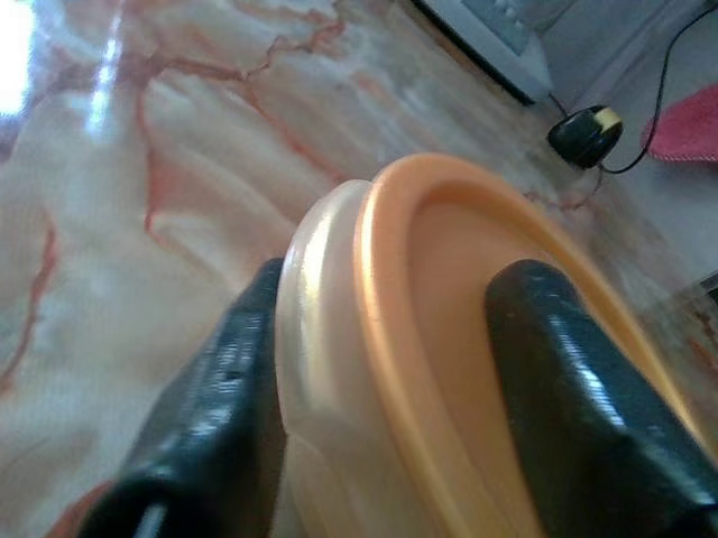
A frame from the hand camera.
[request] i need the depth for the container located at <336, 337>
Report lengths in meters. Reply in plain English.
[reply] Close to 0.068 meters.
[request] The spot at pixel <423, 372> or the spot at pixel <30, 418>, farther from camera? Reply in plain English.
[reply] That's the spot at pixel <30, 418>.
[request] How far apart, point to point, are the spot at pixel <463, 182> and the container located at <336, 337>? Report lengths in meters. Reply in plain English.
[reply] Estimated: 0.067 meters.
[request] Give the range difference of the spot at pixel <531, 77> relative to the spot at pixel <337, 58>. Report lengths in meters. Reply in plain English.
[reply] About 0.227 meters.
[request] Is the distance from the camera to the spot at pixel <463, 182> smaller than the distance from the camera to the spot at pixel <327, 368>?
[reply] no
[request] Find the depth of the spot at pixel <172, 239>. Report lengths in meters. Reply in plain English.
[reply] That's 0.124 meters.
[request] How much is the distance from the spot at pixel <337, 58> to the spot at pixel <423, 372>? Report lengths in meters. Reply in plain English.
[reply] That's roughly 0.241 meters.
